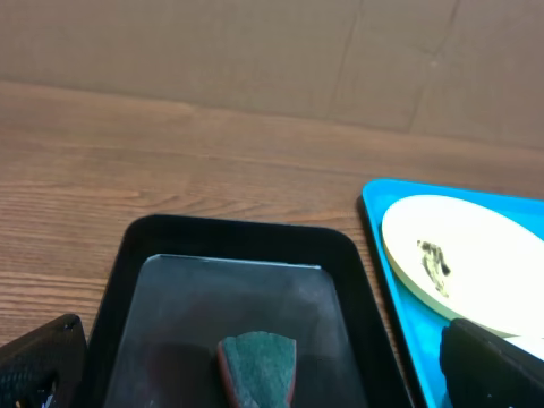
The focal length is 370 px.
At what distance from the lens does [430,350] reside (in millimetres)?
286

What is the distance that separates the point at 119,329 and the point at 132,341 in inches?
0.51

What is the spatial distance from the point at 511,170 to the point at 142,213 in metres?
0.56

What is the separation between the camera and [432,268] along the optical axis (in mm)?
359

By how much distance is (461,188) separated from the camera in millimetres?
507

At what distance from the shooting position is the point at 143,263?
30.2 centimetres

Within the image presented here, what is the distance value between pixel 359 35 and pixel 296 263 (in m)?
0.39

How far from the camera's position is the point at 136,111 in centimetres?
53.3

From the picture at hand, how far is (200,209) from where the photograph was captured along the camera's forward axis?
38.0cm

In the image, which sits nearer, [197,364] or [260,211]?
[197,364]

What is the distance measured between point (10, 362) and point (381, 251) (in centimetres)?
32.2

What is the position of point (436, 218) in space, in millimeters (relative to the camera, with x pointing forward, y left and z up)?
(427, -190, -17)

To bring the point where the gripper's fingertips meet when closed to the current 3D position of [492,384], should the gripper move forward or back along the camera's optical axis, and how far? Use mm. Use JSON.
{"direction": "back", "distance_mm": 19}

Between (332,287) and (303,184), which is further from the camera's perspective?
(303,184)

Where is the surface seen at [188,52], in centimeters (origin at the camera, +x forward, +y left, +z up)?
(54.6, 12.4, 22.5)

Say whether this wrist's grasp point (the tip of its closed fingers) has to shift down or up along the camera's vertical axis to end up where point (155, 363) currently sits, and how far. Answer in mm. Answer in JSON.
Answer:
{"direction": "down", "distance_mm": 71}

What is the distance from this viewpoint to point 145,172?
0.41 m

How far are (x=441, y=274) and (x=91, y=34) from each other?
55.0 cm

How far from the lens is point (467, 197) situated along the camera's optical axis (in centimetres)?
47.0

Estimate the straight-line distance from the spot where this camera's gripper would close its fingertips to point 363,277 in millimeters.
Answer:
204

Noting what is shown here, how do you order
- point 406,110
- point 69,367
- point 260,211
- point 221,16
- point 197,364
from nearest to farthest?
point 69,367 → point 197,364 → point 260,211 → point 221,16 → point 406,110

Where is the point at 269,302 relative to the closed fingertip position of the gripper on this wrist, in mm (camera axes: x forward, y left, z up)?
(201, -1, -45)

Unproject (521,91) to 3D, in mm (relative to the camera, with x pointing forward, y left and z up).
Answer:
(612, -413, 186)

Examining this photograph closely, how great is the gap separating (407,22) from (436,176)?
0.753ft

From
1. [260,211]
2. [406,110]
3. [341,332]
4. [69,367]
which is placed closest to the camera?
[69,367]

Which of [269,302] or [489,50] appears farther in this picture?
[489,50]

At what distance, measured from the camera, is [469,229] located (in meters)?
0.42
